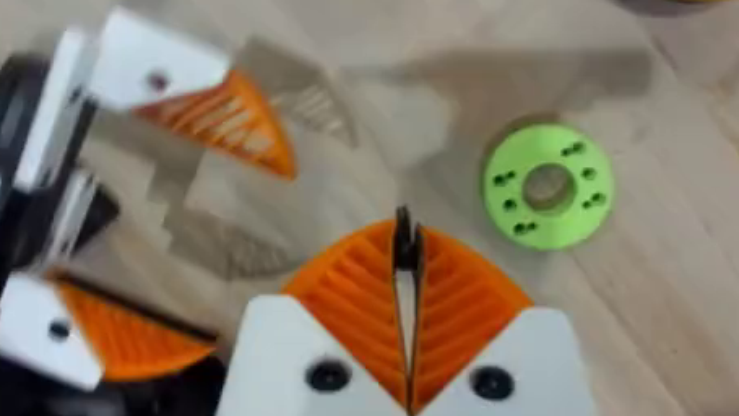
pixel 294,231 distance from viewpoint: 45.4 cm
camera range to pixel 90,259: 47.8 cm
pixel 736,381 camera range: 44.1 cm
depth at pixel 380,117: 42.7 cm
